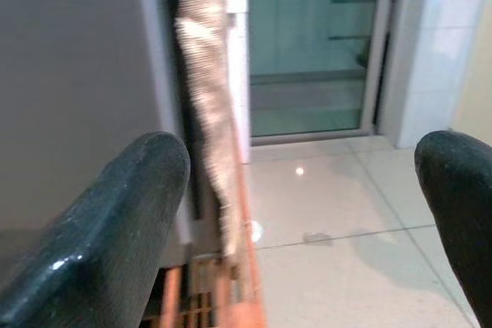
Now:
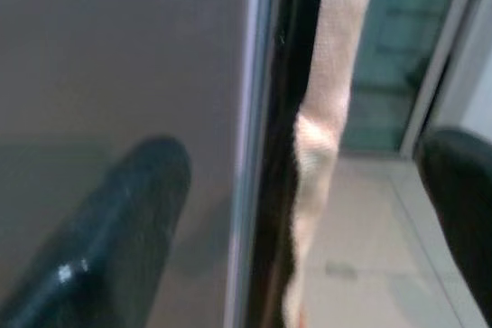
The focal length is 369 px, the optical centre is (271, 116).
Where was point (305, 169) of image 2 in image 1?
[191, 55]
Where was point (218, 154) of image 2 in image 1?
[128, 53]
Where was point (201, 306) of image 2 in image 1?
hidden
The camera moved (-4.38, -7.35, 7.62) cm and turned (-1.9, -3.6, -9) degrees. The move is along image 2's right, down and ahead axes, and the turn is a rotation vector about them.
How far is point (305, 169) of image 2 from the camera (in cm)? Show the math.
Same point in image 1: (191, 55)
Lens distortion: small
Without the rotation = (191, 55) rotated by (1.9, 3.6, 9) degrees = (226, 33)
Parallax in y = 33 - 169 = -136 px
Pixels from centre = 33 - 116 = -83 px
Depth = (focal length * move down - pixels from centre * move ahead) / parallax = (369 * (-7.35) - (-83) * 7.62) / (-136) = (-2712.15 - (-632.46)) / (-136) = -2079.69 / (-136) = 15.3 cm
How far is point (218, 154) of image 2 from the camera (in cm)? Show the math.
Same point in image 1: (128, 53)
Lens distortion: small
Without the rotation = (128, 53) rotated by (1.9, 3.6, 9) degrees = (165, 22)
Parallax in y = 22 - 154 = -132 px
Pixels from centre = 22 - 116 = -94 px
Depth = (focal length * move down - pixels from centre * move ahead) / parallax = (369 * (-7.35) - (-94) * 7.62) / (-132) = (-2712.15 - (-716.28)) / (-132) = -1995.87 / (-132) = 15.1 cm
